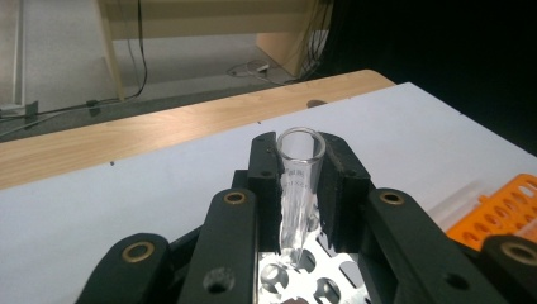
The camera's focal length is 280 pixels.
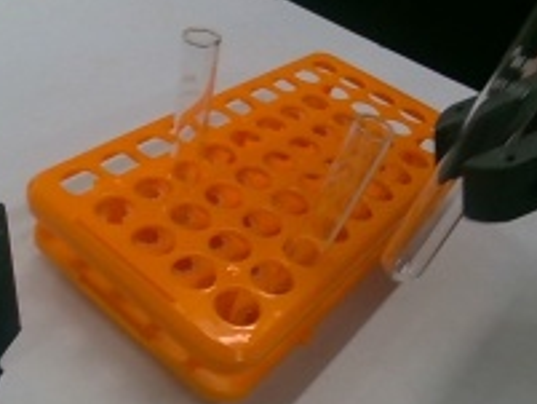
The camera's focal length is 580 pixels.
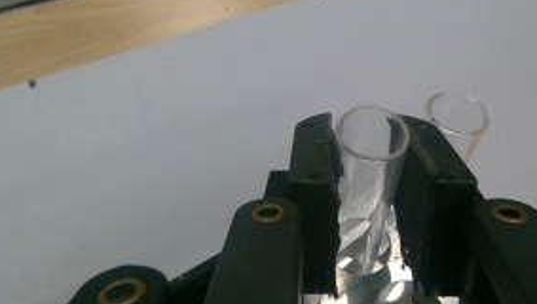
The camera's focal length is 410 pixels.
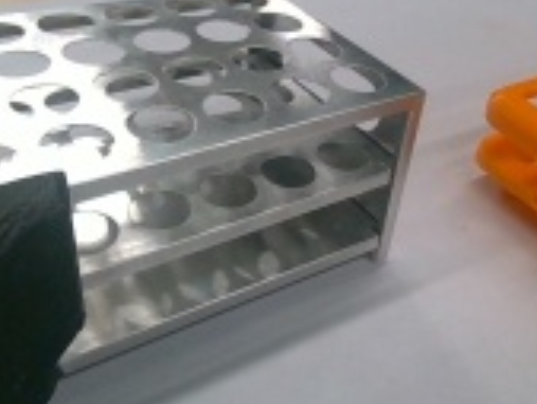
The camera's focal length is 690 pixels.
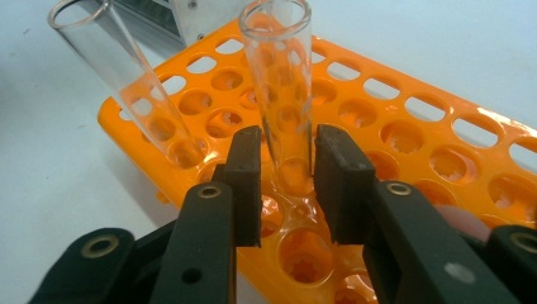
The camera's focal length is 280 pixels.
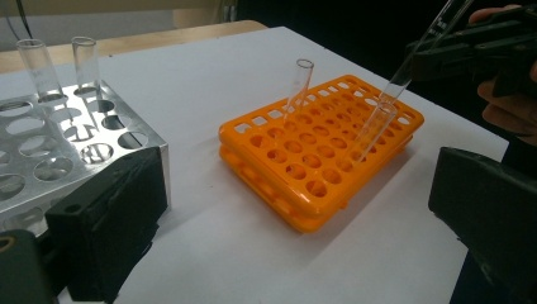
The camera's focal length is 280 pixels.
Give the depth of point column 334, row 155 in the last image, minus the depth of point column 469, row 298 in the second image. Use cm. -6.5 cm
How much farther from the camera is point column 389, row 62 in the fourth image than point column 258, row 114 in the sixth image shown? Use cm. 12.3 cm
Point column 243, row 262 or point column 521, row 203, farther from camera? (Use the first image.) point column 521, row 203
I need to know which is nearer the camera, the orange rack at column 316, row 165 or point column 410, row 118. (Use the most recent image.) the orange rack at column 316, row 165
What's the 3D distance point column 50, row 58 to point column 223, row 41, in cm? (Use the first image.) roughly 121.8 cm
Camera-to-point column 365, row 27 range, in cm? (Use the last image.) roughly 109.0 cm
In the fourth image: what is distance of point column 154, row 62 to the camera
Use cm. roughly 22.0 cm
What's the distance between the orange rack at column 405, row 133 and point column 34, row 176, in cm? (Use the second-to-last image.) roughly 22.6 cm
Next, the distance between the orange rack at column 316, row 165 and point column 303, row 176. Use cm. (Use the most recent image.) roughly 2.3 cm
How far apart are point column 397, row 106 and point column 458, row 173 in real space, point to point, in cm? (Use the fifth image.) roughly 3.9 cm
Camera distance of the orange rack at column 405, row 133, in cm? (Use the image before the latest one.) roughly 12.3 cm
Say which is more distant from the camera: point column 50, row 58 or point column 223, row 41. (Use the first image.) point column 223, row 41
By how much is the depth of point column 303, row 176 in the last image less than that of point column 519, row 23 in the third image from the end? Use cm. 23.9 cm
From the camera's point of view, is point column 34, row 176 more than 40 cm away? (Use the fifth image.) no
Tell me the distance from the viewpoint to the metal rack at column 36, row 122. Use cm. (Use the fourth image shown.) roughly 19.0 cm
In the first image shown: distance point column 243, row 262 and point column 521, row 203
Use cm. roughly 37.7 cm
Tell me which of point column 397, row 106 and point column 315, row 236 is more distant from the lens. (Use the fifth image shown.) point column 397, row 106
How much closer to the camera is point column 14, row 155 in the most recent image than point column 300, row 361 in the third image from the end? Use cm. 6.6 cm
